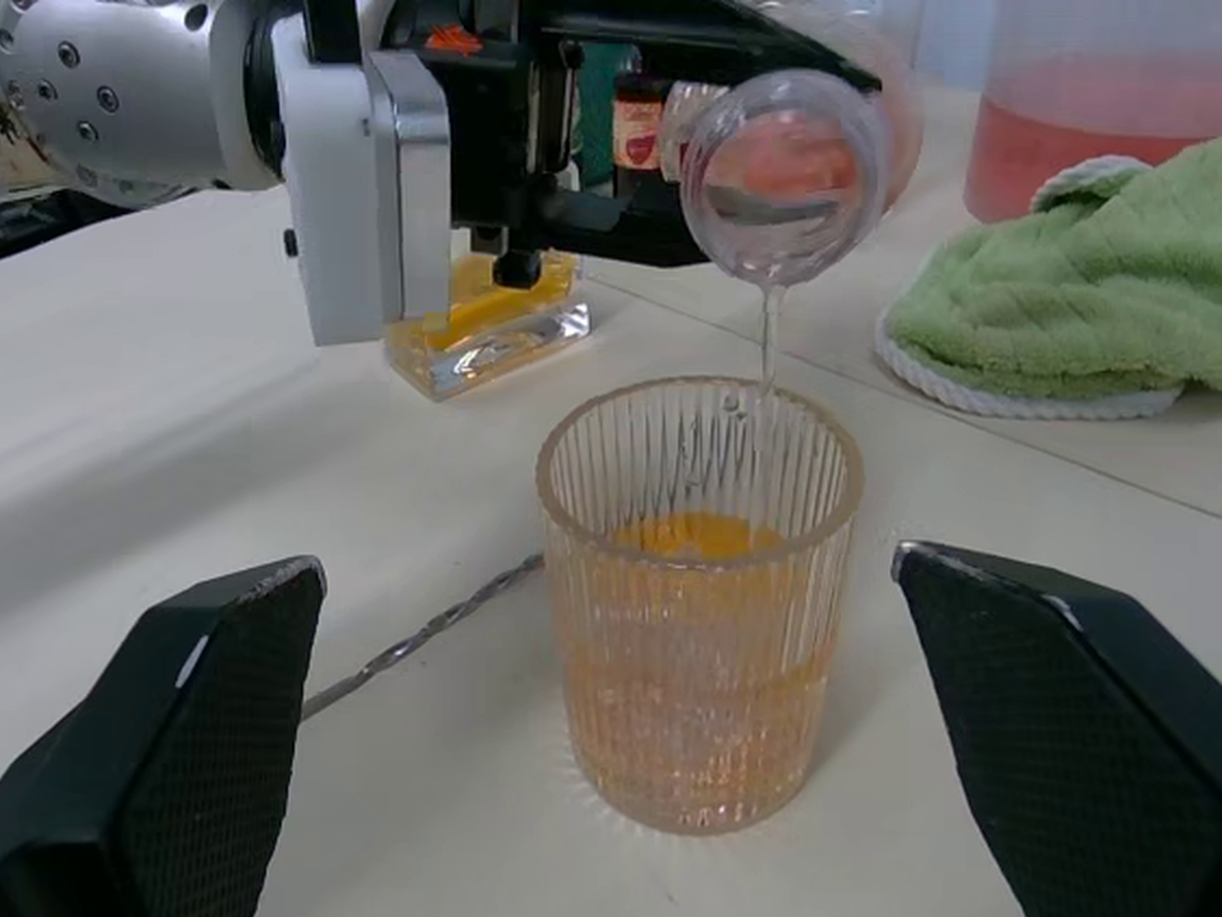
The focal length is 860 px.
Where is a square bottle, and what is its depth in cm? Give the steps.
Position in the image: (482, 319)
Endpoints: (388, 358), (576, 274)
Span in the image = √((576 - 388)² + (358 - 274)²) = 206 px
True span ≈ 9.6 cm
Distance from the camera = focal length · true span / span in the image = 860 · 9.6 / 206 = 40.1 cm
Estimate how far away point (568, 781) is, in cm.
22.8
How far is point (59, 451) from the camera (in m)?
0.378
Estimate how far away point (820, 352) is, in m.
0.386
